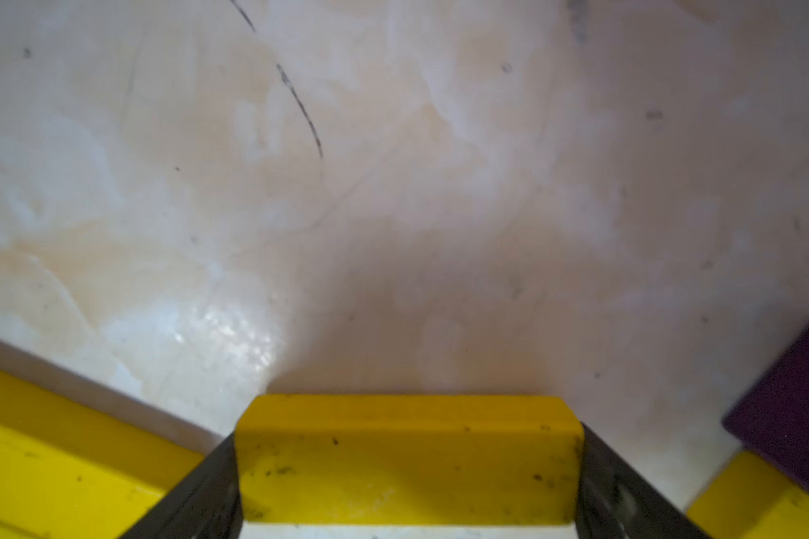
How long is the yellow block seen at column 343, row 459 in actual size (cm)? Leave out the unit. -> 8.9
